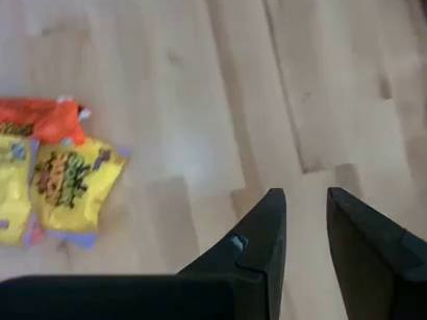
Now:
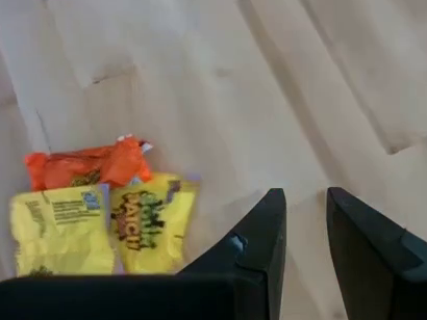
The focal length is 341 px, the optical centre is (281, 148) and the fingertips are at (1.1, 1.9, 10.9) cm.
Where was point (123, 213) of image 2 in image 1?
[48, 169]
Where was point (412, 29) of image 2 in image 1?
[353, 69]
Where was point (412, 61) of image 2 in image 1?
[344, 98]
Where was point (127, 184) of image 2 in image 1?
[58, 143]
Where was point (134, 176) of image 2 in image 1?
[67, 137]
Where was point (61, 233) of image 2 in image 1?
out of view
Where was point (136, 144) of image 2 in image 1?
[75, 109]
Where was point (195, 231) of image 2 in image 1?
[115, 199]
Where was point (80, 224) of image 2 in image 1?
[1, 170]
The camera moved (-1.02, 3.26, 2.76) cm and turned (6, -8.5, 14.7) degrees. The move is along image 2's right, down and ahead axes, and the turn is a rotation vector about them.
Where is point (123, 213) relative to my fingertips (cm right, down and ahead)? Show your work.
In image 1: (48, 169)
Lens distortion: small
Without the rotation = (48, 169) rotated by (-6, 8.5, -14.7) degrees = (128, 251)
Shift in y = 251 - 213 = 38 px
Pixels from centre = 251 - 148 = 103 px
Depth = (focal length × move down - pixels from centre × move ahead) / shift = (341 × 3.26 - 103 × 2.76) / 38 = (1111.66 - 284.28) / 38 = 827.38 / 38 = 21.8 cm
Right of the camera = (x - centre x) × depth / focal length = (123 - 281) × 21.8 / 341 = -10.1 cm
Down from the camera = (y - centre y) × depth / focal length = (213 - 148) × 21.8 / 341 = 4.2 cm
Offset = (right, down, depth) - fingertips = (-10.1, 4.2, 21.8) - (1.1, 1.9, 10.9) = (-11.2, 2.3, 10.9) cm
Is that point where the fingertips would close? no
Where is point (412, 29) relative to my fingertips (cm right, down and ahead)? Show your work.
In image 1: (353, 69)
Lens distortion: small
Without the rotation = (353, 69) rotated by (-6, 8.5, -14.7) degrees = (387, 81)
Shift in y = 81 - 29 = 52 px
Pixels from centre = 81 - 148 = -67 px
Depth = (focal length × move down - pixels from centre × move ahead) / shift = (341 × 3.26 - (-67) × 2.76) / 52 = (1111.66 - (-184.92)) / 52 = 1296.58 / 52 = 24.9 cm
Right of the camera = (x - centre x) × depth / focal length = (412 - 281) × 24.9 / 341 = 9.6 cm
Down from the camera = (y - centre y) × depth / focal length = (29 - 148) × 24.9 / 341 = -8.7 cm
Offset = (right, down, depth) - fingertips = (9.6, -8.7, 24.9) - (1.1, 1.9, 10.9) = (8.5, -10.6, 14.0) cm
Is that point where the fingertips would close? no
